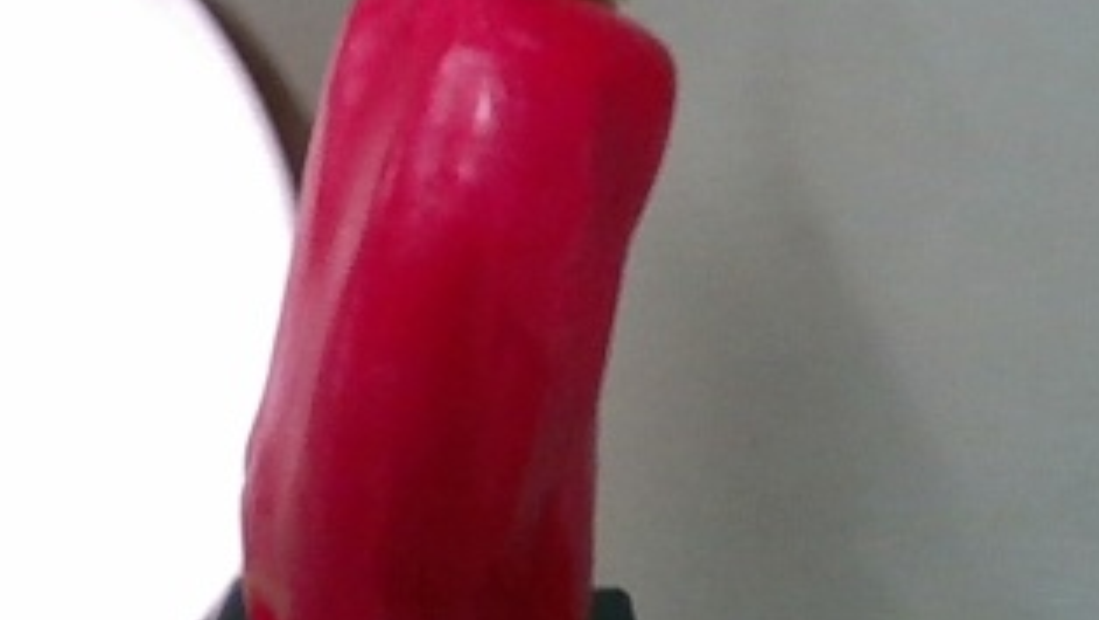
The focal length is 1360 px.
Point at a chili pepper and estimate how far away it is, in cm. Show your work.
Pixel: (491, 113)
Edges: (291, 270), (612, 325)
Apparent size = √((612 - 291)² + (325 - 270)²) = 326 px
Actual size ≈ 3.0 cm
Distance = focal length · actual size / apparent size = 1360 · 3.0 / 326 = 12.5 cm
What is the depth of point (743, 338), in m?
0.278
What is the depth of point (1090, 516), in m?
0.263
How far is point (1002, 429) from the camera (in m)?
0.266
